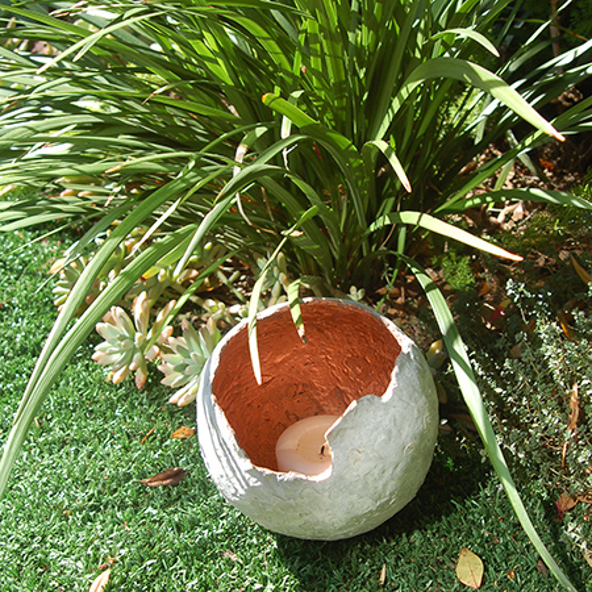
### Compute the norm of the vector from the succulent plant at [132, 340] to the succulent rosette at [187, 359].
7.8 cm

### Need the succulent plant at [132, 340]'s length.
10.2 cm

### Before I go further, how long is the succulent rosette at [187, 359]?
9.0 cm

